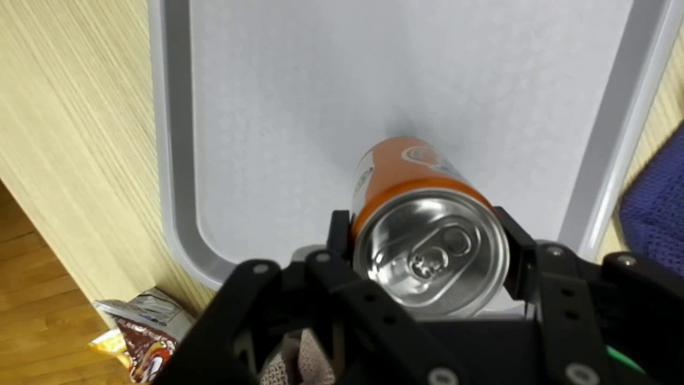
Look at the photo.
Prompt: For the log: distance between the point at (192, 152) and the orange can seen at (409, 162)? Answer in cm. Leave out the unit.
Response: 19.1

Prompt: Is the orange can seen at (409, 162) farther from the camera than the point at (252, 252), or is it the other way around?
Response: point at (252, 252)

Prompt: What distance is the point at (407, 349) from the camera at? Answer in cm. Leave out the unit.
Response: 7.5

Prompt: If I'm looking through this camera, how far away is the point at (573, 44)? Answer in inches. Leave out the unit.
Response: 9.0

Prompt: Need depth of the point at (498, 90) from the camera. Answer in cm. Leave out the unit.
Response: 24.3

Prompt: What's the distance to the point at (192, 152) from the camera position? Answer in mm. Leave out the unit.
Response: 291

